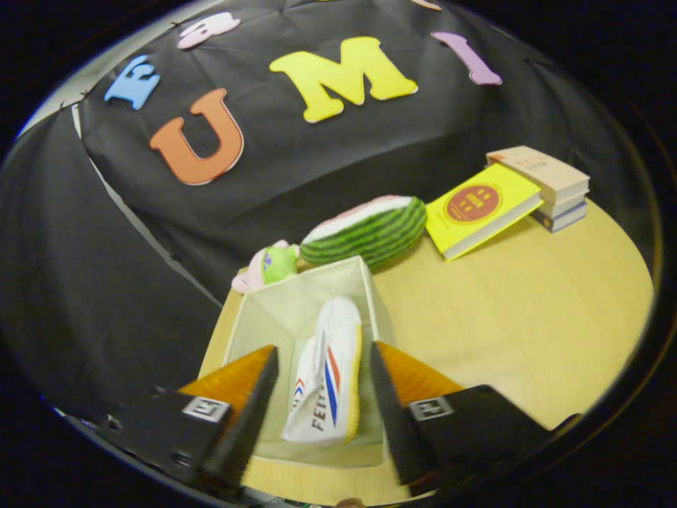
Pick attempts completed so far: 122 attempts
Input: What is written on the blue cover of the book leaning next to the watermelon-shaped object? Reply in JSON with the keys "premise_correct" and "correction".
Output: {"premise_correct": false, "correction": "The cover of the book leaning there is yellow with a red oval, not blue."}
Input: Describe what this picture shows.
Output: A gripper with orange and black fingers is positioned over an open bin holding a shoe, on a wooden table with books and plush-looking items, in front of a black cloth with colorful letters.
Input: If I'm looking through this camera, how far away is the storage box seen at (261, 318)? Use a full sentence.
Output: The camera's distance to the storage box seen at (261, 318) comes out to 13.5 inches.
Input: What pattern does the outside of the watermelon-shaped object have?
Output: It has dark and light green stripes.
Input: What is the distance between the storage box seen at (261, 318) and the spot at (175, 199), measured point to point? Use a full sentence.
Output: The distance of the storage box seen at (261, 318) from the spot at (175, 199) is about 25.1 inches.
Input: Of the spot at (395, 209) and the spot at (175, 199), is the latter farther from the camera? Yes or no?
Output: yes
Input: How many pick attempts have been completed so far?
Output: So far, 122 pick attempts have been completed.
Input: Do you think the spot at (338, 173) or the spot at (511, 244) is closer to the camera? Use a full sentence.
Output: Looking at the spot at (338, 173) and the spot at (511, 244), the camera sits closer to the spot at (511, 244).
